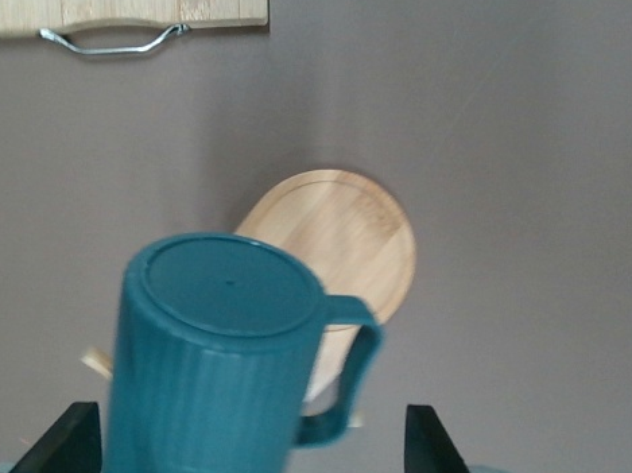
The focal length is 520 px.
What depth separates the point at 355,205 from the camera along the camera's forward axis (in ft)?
1.350

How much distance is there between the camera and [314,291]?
19.8 cm

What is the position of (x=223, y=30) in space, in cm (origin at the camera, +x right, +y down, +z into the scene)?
(-7.3, -16.1, 40.4)

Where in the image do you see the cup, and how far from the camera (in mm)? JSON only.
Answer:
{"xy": [216, 382], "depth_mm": 164}

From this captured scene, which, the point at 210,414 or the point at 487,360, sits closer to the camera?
the point at 210,414

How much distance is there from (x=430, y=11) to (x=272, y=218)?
0.202 m

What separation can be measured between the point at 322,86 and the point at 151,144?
0.144m

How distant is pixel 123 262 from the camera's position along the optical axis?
422 millimetres

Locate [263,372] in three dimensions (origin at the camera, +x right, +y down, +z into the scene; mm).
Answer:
(-17, 44, 168)

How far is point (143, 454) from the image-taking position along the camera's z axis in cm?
17.9

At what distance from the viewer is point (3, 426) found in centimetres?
43.2

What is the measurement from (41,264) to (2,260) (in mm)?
33

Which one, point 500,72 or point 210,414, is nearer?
point 210,414

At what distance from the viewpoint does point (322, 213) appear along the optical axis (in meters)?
0.411

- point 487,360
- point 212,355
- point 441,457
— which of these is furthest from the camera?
point 487,360

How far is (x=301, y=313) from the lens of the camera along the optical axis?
183 mm

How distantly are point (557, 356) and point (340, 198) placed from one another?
223 mm

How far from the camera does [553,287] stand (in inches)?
17.10
